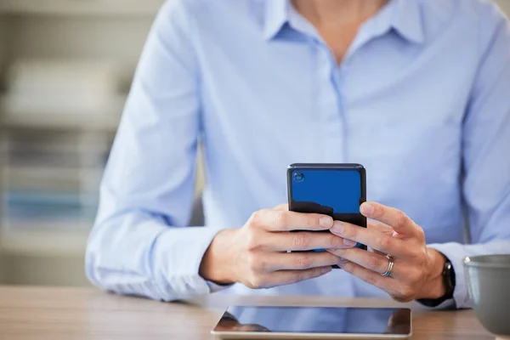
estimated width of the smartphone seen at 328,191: 7.3 centimeters
